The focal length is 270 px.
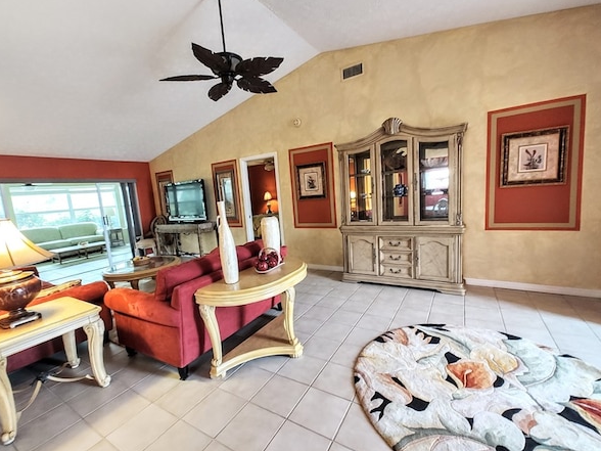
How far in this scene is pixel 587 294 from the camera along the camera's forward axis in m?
3.05

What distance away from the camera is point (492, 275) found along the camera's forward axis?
3457mm

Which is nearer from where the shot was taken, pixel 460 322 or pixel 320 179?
pixel 460 322

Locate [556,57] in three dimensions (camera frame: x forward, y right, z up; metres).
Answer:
(2.87, 2.66, 1.75)

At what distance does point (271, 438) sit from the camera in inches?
60.4

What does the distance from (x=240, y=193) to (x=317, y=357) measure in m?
3.70

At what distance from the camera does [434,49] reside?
3350mm

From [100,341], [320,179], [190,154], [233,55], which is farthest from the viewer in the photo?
[190,154]

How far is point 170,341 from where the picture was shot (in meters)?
1.99

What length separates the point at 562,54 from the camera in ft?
9.32

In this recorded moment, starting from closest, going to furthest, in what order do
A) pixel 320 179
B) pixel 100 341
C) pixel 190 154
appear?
1. pixel 100 341
2. pixel 320 179
3. pixel 190 154

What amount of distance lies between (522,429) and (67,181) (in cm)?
676

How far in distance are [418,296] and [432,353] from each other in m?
1.21

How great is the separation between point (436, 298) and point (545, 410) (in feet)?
5.38

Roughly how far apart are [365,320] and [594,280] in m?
2.54

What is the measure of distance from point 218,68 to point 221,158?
3.01 m

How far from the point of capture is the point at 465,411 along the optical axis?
1.63m

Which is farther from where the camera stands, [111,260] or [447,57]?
[111,260]

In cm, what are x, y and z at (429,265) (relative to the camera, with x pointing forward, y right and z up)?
(339, 160, -49)

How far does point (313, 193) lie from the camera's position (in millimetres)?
4505

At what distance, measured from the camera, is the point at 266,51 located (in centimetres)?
361

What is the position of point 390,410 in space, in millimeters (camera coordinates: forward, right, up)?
(1666, 547, -1128)

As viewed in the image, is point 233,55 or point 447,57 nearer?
point 233,55
